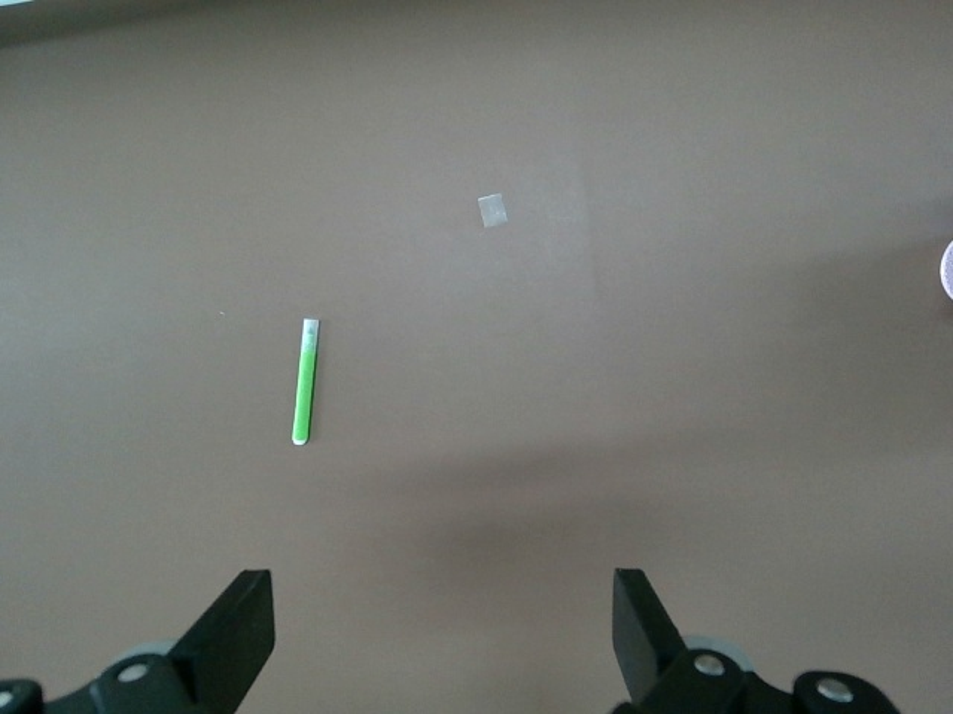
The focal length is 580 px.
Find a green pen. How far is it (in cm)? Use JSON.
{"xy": [308, 333], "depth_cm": 59.7}
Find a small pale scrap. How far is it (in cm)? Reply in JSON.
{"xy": [492, 204], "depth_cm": 57.7}
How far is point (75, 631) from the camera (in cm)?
64.5
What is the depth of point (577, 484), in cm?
59.0
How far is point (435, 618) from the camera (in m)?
0.61
